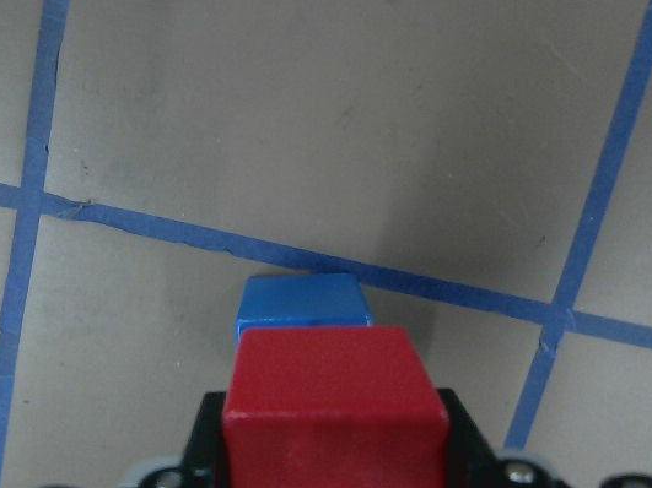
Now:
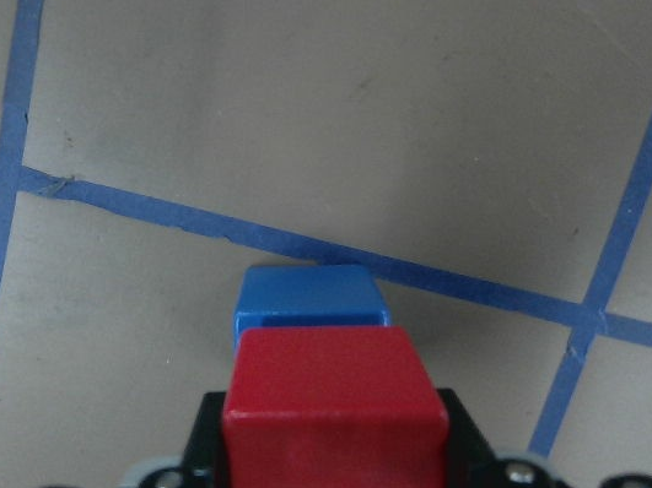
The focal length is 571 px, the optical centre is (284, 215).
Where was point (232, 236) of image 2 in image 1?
[233, 250]
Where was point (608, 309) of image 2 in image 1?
[575, 308]
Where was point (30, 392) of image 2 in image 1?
[55, 394]
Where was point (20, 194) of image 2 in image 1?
[42, 217]
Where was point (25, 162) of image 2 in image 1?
[46, 189]
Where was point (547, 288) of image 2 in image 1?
[518, 290]
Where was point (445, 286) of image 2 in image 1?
[426, 290]
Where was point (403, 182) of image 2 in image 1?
[385, 198]
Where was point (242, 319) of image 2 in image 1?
[243, 325]
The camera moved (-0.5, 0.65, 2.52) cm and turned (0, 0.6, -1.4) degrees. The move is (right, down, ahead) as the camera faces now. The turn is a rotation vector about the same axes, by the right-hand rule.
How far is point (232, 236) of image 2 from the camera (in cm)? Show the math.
In image 1: (233, 250)
Lens distortion: small
With the camera's turn undone = (233, 250) rotated by (0, -0.6, 1.4) degrees = (226, 249)
Shift in y = 249 - 236 = 13 px
Pixels from centre = 249 - 215 = 34 px
Depth = (focal length * move down - pixels from centre * move ahead) / shift = (571 * 0.65 - 34 * 2.52) / 13 = (371.15 - 85.68) / 13 = 285.47 / 13 = 22.0 cm
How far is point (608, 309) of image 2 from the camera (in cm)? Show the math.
In image 1: (575, 308)
Lens distortion: small
With the camera's turn undone = (575, 308) rotated by (0, -0.6, 1.4) degrees = (565, 314)
Shift in x = 565 - 608 = -43 px
Pixels from centre = 565 - 284 = 281 px
Depth = (focal length * move right - pixels from centre * move ahead) / shift = (571 * (-0.5) - 281 * 2.52) / (-43) = (-285.5 - 708.12) / (-43) = -993.62 / (-43) = 23.1 cm
